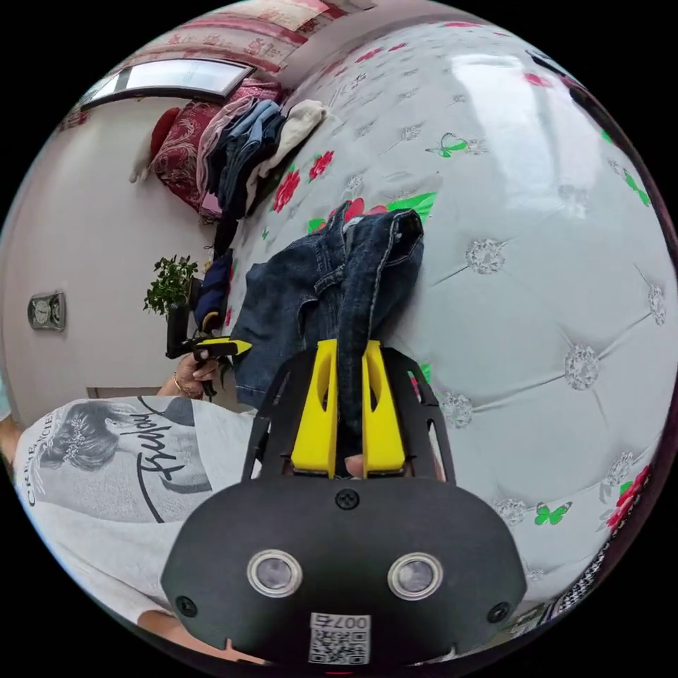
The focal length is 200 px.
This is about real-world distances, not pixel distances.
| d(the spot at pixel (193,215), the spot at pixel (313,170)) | 156.8 cm |
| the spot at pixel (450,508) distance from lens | 3.9 cm |
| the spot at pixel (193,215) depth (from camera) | 118.5 cm |
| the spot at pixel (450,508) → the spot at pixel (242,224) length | 114.8 cm |
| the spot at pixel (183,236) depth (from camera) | 119.8 cm |
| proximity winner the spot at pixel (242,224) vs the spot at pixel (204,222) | The spot at pixel (242,224) |
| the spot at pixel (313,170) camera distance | 38.7 cm |
